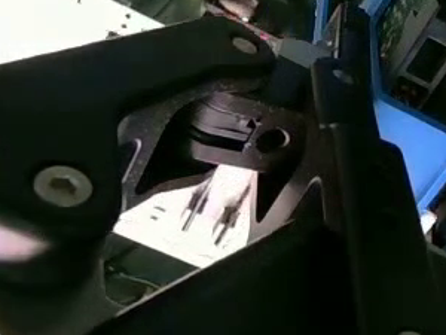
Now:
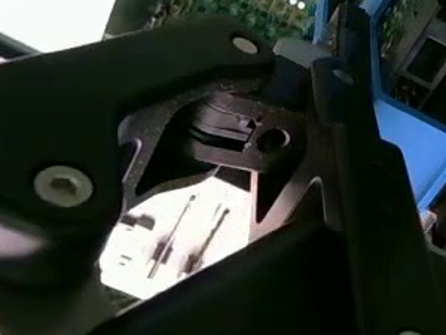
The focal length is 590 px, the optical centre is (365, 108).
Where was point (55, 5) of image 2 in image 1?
out of view
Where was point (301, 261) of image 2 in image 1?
on the gripper
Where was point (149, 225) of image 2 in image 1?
hidden
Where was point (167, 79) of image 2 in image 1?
on the gripper
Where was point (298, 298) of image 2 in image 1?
on the gripper
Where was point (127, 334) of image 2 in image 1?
on the gripper
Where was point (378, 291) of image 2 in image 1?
on the gripper
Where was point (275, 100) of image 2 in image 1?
on the gripper
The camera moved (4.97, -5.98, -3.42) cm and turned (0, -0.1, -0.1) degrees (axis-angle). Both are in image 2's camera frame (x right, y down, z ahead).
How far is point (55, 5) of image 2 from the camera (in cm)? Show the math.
Match in image 1: out of view, so can't triangulate
Estimated depth ≈ 34.6 cm
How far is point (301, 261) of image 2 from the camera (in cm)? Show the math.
Match in image 1: it moves with the camera, so can't triangulate
Estimated depth ≈ 7.9 cm
